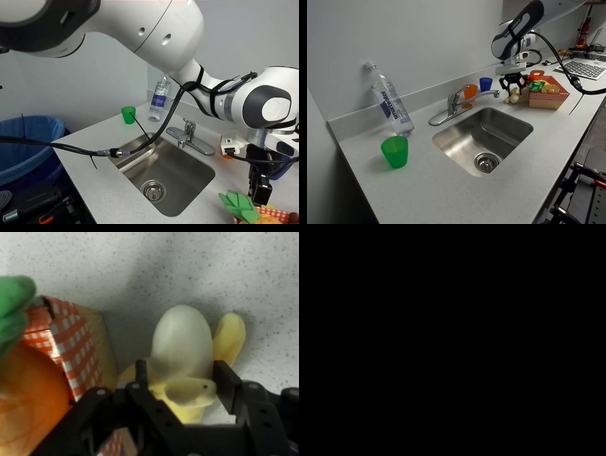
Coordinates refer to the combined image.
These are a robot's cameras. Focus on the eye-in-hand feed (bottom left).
<question>Tell me the distance from the viewpoint to the plush toy at (182, 341). Round it.</question>
<answer>~6 in</answer>
<question>Tell me the distance from the viewpoint to the basket at (76, 353). Round it.</question>
<answer>~5 in</answer>
<question>Tell me the distance from the viewpoint to the spot at pixel (138, 289). Round it.</question>
<answer>~8 in</answer>
<question>Tell me the distance from the viewpoint to the spot at pixel (275, 287). Round it.</question>
<answer>~7 in</answer>
<question>Tell me the distance from the viewpoint to the spot at pixel (271, 400). Round it.</question>
<answer>~5 in</answer>
<question>Tell me the distance from the viewpoint to the spot at pixel (146, 317). Round it.</question>
<answer>~8 in</answer>
